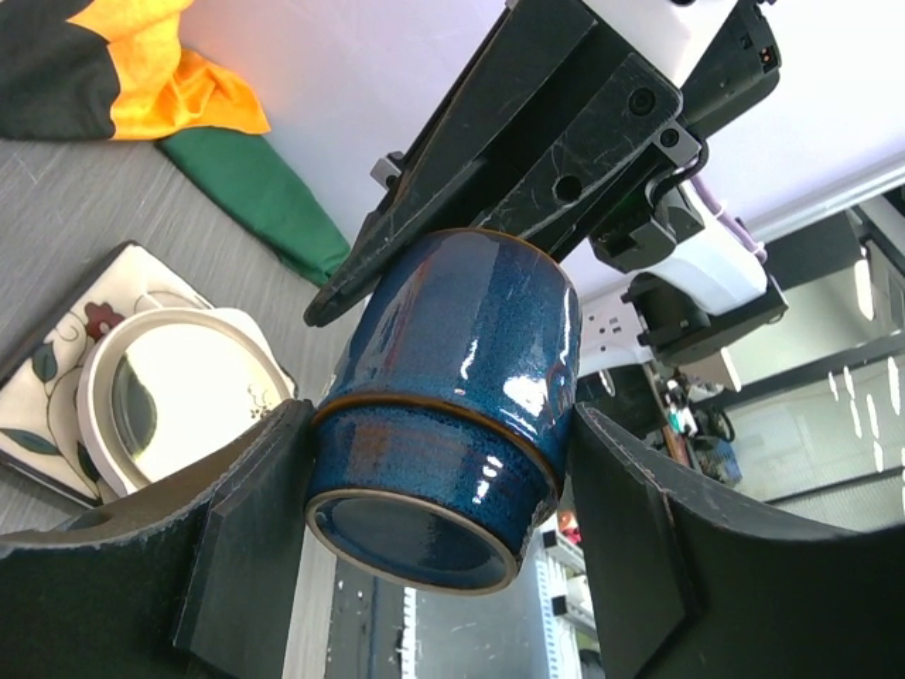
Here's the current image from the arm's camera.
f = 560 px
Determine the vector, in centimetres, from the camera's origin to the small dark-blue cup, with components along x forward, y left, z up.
(11.4, 0.2, -1.6)

